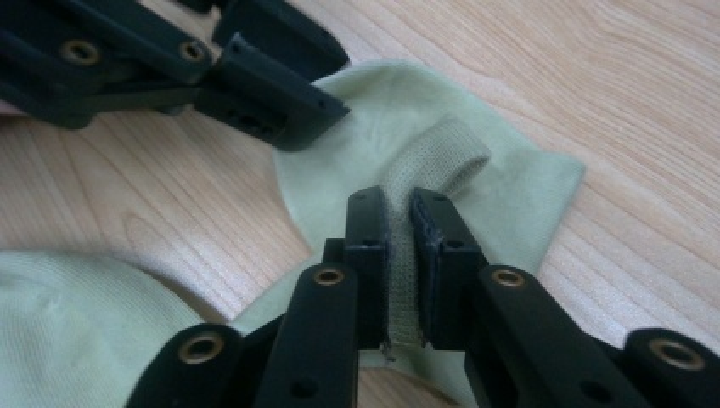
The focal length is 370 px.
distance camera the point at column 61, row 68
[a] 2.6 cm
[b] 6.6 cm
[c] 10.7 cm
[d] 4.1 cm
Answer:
b
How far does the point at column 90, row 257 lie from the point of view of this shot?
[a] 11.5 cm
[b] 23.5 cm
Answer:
a
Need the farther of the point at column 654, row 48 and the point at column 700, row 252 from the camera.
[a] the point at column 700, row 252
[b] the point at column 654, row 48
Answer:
b
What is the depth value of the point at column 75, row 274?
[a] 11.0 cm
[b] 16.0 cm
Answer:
a
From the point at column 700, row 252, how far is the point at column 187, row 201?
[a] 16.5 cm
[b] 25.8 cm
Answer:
a
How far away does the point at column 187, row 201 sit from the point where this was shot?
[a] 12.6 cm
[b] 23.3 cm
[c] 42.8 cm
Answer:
a
